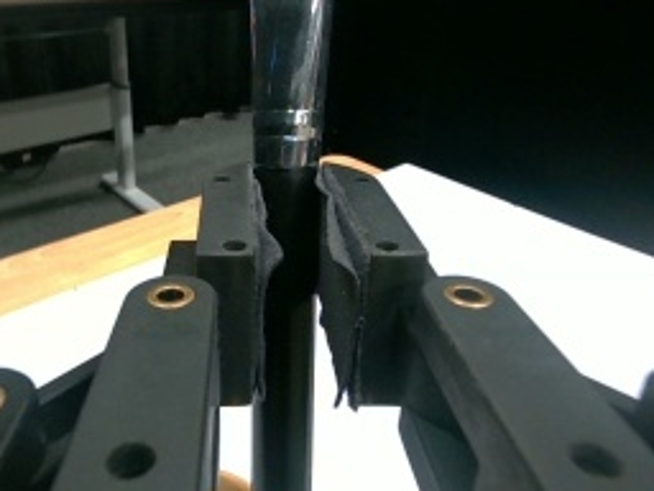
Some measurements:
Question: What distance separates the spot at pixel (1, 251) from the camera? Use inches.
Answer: 59.2in

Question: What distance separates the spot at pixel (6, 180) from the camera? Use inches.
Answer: 74.5in

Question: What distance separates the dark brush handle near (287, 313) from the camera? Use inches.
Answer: 3.9in

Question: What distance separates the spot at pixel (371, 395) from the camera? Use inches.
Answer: 3.4in

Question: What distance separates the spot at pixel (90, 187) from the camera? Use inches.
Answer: 75.5in

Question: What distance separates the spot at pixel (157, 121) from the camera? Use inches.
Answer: 93.2in

